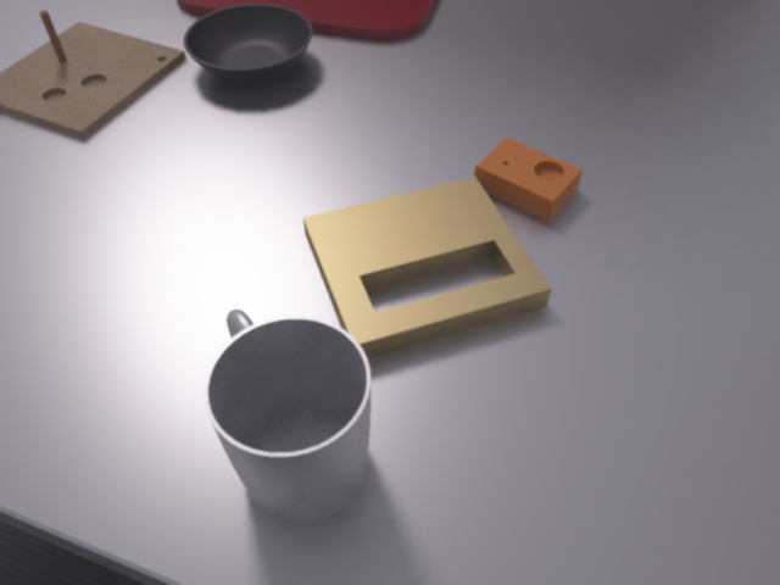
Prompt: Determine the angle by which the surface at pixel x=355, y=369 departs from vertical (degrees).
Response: 1

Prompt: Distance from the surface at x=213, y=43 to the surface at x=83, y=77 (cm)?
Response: 11.9

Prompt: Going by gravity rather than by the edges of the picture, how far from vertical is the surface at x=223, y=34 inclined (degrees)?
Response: 47

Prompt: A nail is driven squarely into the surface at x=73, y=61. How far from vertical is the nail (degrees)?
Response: 1

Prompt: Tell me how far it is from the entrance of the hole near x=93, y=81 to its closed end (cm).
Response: 0.5

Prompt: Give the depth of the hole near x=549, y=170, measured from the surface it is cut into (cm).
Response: 0.6

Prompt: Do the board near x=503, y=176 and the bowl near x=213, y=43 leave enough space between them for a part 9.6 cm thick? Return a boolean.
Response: True

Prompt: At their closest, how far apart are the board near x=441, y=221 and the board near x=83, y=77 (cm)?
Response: 21.9

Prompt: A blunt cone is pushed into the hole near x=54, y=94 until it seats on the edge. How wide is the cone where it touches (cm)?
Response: 2.0

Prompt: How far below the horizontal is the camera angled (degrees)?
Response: 50

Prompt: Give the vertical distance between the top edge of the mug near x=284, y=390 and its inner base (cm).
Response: 7.8

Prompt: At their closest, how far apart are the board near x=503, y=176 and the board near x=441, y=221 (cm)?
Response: 0.8

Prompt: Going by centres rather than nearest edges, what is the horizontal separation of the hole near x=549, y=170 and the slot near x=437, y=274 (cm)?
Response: 13.3

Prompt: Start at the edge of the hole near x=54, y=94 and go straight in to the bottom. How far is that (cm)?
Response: 0.5

